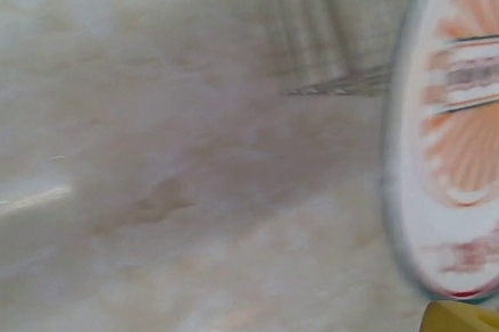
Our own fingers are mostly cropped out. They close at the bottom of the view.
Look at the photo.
what's the side-to-side gap from the fingers to the round plate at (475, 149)
Use a full sentence. -> The left/right gap between the gripper fingers and the round plate measures 11.2 cm to the right.
How far does the arm still need to advance before the fingertips are even with the round plate? Use a full sentence. -> The axial distance from the jaws to the round plate is 9.4 cm.
